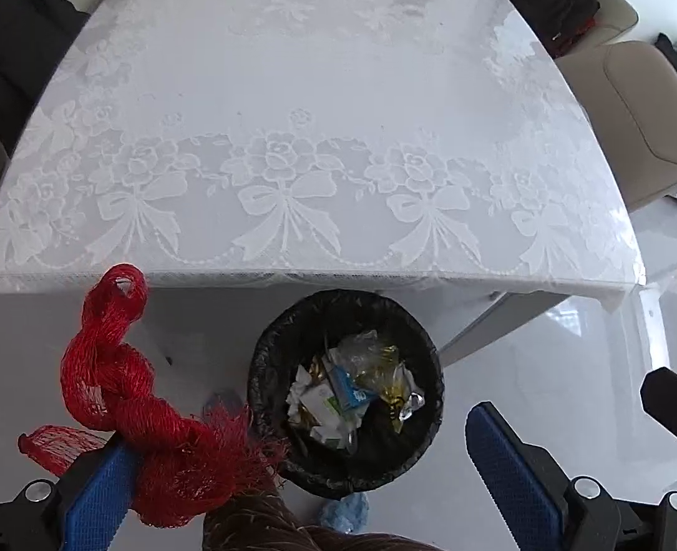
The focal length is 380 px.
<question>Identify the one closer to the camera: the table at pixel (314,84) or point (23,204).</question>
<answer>point (23,204)</answer>
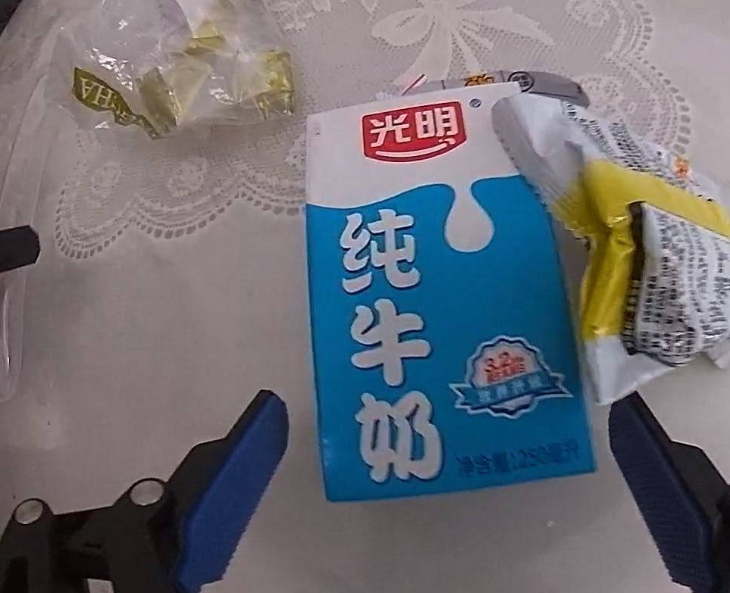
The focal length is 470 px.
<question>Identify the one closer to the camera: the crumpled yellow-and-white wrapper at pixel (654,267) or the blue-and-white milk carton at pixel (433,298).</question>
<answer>the crumpled yellow-and-white wrapper</answer>
